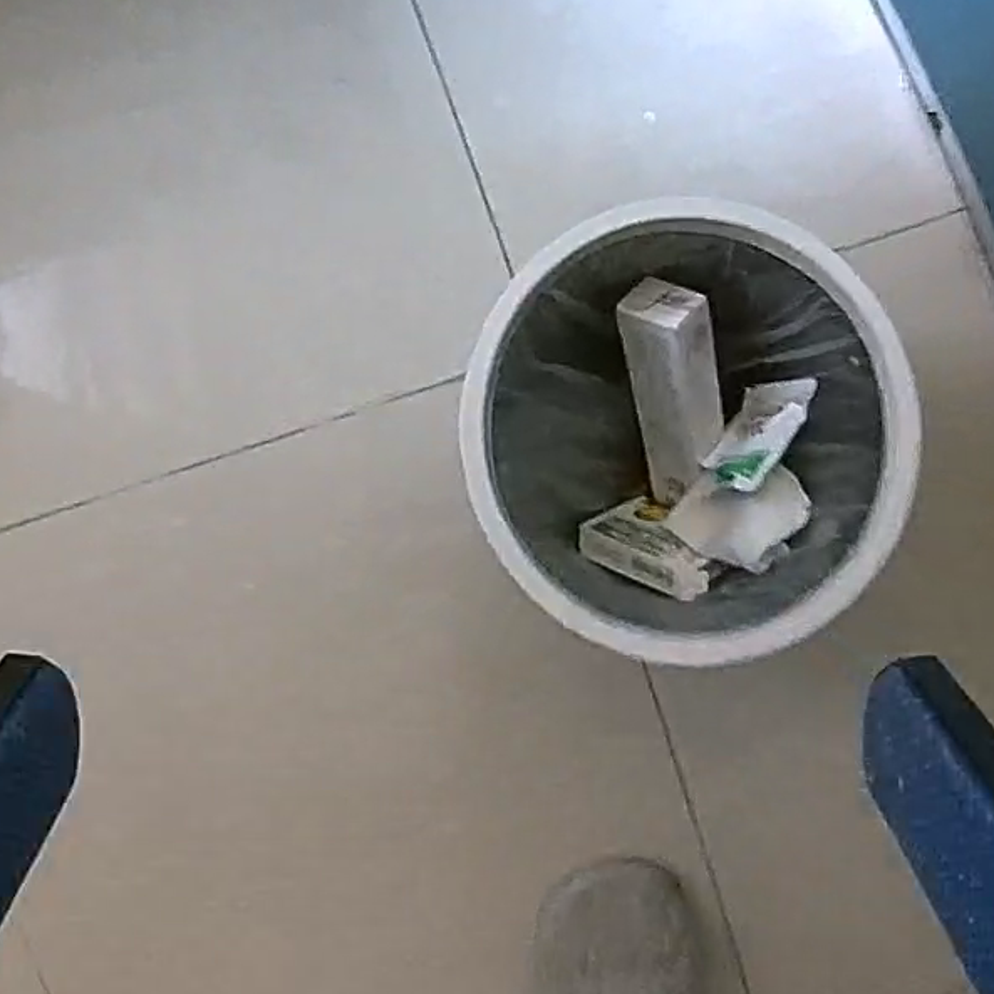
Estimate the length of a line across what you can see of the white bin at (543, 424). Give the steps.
Physical size: about 25.2 cm
Opposite edges: (525, 267), (856, 598)
Apparent size = sqrt((856 - 525)^2 + (598 - 267)^2) = 468 px
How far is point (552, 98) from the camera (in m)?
0.82
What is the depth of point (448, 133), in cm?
82.6
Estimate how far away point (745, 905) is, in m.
0.71
